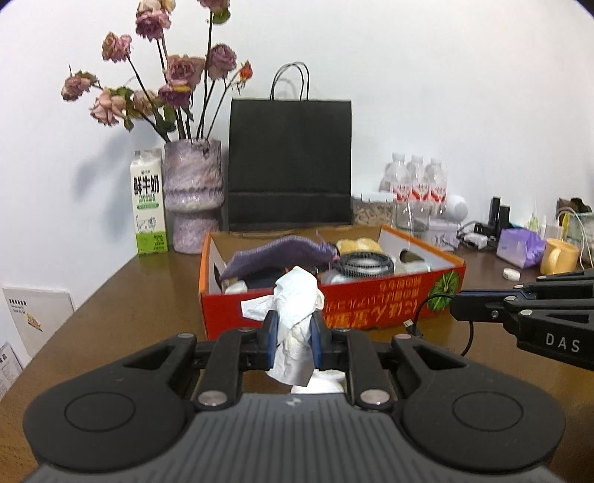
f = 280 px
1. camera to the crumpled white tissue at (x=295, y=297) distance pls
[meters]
I'd estimate 0.156 metres.
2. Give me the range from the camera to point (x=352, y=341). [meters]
Its depth is about 0.092 metres.
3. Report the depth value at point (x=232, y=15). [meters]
Looks like 0.519 metres.
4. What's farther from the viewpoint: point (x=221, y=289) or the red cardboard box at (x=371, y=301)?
It would be point (x=221, y=289).
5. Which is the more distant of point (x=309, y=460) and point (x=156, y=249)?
I think point (x=156, y=249).
